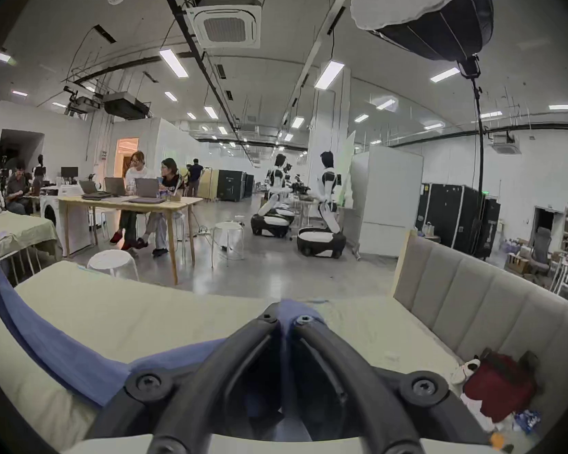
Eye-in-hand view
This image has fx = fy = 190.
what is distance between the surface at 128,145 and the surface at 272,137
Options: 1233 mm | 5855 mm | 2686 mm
5855 mm
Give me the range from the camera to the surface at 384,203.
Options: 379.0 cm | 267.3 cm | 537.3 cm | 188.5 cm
267.3 cm
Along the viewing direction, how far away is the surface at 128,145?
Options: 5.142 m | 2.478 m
5.142 m
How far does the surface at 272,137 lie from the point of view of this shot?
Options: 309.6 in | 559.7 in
309.6 in
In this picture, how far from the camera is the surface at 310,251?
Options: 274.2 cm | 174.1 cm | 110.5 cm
274.2 cm
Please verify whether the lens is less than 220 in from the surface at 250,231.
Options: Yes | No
Yes
